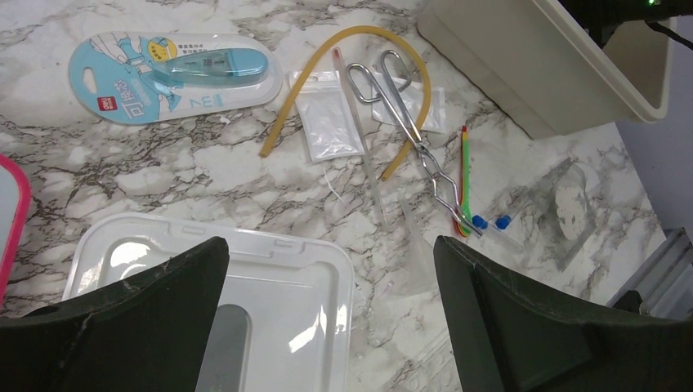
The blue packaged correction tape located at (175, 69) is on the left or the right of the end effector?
Left
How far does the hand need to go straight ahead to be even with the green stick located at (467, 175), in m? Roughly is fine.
0.22 metres
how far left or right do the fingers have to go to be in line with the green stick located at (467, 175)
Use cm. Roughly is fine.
Right 15 centimetres
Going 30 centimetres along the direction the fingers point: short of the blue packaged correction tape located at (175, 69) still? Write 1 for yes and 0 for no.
0
